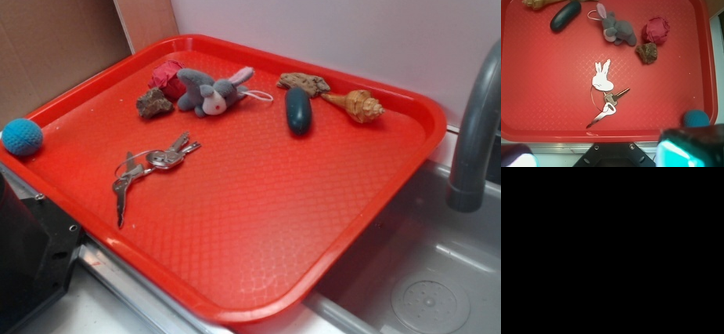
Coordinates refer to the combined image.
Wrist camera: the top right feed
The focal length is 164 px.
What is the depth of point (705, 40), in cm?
29.7
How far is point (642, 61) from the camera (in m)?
0.303
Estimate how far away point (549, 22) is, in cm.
30.6
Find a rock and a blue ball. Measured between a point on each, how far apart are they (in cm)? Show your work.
Rock: pixel (647, 52), depth ≈ 27.7 cm
Blue ball: pixel (695, 118), depth ≈ 27.6 cm
Difference across the image ≈ 14.1 cm
Depth difference = 27.7 - 27.6 = 0.1 cm
Total distance = √(difference across the image² + depth difference²) = √(14.1² + 0.1²) = 14.1 cm
